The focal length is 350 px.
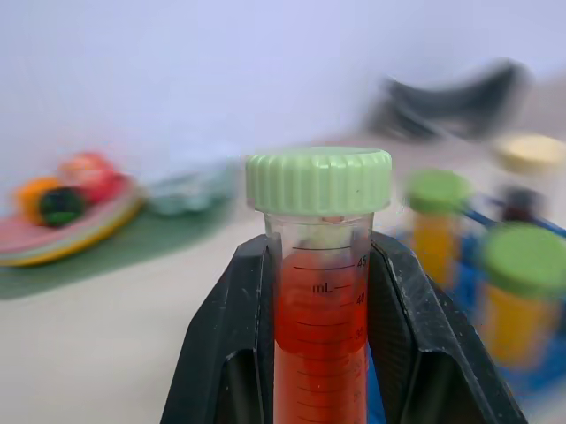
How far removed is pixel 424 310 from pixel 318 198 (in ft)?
0.10

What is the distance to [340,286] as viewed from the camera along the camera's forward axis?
81mm

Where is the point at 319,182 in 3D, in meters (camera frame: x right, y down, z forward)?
(0.007, -0.007, 0.071)

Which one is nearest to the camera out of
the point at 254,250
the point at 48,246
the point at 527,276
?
the point at 254,250

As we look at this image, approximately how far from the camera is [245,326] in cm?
6.2

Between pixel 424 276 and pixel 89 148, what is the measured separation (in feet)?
2.02

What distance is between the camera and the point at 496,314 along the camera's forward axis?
171mm

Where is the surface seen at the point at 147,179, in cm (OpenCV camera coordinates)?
(-24.1, -6.2, 60.7)

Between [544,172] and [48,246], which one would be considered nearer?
[544,172]

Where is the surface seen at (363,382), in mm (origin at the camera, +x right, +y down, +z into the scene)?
(21, 46, 95)

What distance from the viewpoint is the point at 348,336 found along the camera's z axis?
3.37 inches

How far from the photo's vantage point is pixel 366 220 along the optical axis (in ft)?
0.27

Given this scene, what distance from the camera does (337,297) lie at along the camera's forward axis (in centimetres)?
8.2

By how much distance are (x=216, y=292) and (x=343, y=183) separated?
0.04 metres

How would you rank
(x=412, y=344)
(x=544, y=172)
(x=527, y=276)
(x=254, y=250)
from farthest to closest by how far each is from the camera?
(x=544, y=172) → (x=527, y=276) → (x=254, y=250) → (x=412, y=344)

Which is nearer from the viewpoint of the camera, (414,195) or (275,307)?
(275,307)

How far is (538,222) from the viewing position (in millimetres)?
238

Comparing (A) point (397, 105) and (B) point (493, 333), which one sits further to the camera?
(A) point (397, 105)

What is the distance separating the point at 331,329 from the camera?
0.275ft

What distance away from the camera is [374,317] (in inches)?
3.28

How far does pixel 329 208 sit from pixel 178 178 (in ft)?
1.76
